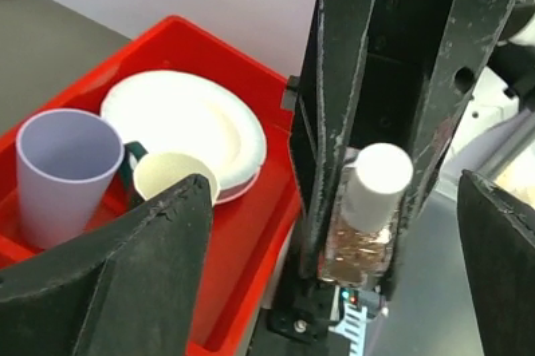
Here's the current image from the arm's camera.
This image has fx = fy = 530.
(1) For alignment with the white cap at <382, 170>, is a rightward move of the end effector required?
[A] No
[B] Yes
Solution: [B]
